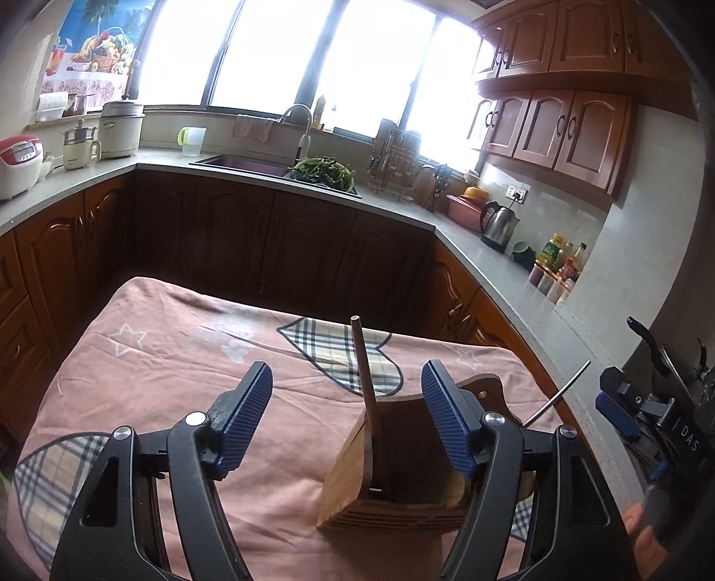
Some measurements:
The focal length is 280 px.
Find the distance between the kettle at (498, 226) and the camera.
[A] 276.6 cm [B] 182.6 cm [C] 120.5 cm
C
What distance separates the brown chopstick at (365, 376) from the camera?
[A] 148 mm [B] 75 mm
A
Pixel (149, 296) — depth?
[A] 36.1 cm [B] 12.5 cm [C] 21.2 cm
A
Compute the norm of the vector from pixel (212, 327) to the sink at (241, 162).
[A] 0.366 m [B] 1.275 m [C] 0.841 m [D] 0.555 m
B
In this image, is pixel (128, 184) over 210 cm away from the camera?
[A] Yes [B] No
B
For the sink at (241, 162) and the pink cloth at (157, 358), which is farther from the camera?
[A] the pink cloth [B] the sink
B
